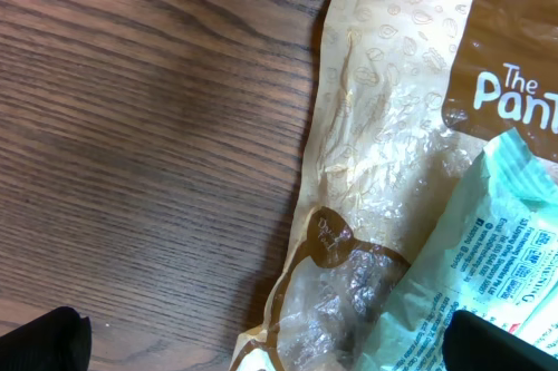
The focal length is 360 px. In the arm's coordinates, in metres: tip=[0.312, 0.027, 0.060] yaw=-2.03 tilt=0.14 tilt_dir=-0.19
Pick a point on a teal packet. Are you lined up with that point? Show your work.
Teal packet: at (509, 265)
Spot straight below the gripper: (261, 227)
Gap right in the image ≈ 0.068 m
Gap up in the image ≈ 0.017 m (measured in the arm's xy plane; from this camera angle, the point appears below the landing spot)
Image right, in the arm's axes = (cos(yaw), sin(yaw)) = (cos(-2.03), sin(-2.03)) = (-0.443, -0.896)
Image up, in the arm's axes = (-sin(yaw), cos(yaw)) = (0.896, -0.443)
Move = gap right × image right + gap up × image up = 0.068 × (-0.443, -0.896) + 0.017 × (0.896, -0.443) = (-0.015, -0.068) m
Target = tip + move = (0.312, 0.027) + (-0.015, -0.068) = (0.297, -0.041) m
Distance to move = √((-0.015)² + (-0.068)²) = 0.070 m
Lined up (within 0.02 m)? 0.070 ≥ 0.02, so no
